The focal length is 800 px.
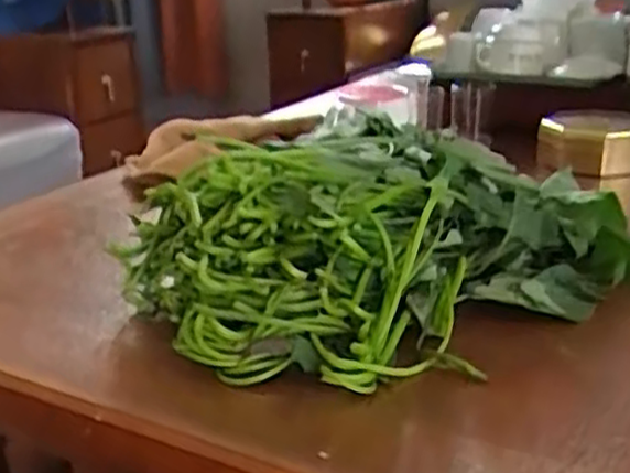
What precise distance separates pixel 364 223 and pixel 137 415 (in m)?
0.18

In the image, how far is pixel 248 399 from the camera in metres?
0.49

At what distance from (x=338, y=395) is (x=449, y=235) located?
6.30 inches

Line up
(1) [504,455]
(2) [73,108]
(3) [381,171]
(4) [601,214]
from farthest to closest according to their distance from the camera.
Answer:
(2) [73,108] > (4) [601,214] > (3) [381,171] > (1) [504,455]

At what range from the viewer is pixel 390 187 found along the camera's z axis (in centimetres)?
56.4

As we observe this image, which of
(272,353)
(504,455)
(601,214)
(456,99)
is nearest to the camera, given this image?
(504,455)

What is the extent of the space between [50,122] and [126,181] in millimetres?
975

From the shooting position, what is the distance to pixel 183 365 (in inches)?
20.77

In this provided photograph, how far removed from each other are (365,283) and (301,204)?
0.08 metres

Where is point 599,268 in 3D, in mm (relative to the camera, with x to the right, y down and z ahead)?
(213, 24, 603)

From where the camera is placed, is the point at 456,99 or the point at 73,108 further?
the point at 73,108

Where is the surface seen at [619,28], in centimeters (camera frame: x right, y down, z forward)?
(42.9, -29.3, 113.6)

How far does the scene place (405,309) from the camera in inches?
21.58

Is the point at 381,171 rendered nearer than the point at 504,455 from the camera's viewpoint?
No

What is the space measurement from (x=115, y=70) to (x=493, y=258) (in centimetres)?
138.8

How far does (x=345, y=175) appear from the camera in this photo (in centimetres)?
53.9

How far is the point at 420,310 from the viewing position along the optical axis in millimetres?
545

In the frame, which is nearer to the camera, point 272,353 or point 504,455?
point 504,455

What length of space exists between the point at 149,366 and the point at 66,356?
0.192 ft

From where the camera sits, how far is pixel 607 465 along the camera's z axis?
1.308 feet

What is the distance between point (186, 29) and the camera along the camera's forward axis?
286.3 cm

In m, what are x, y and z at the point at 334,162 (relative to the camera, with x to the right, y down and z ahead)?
(0.013, -0.050, 0.547)

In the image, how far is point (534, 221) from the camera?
610 mm
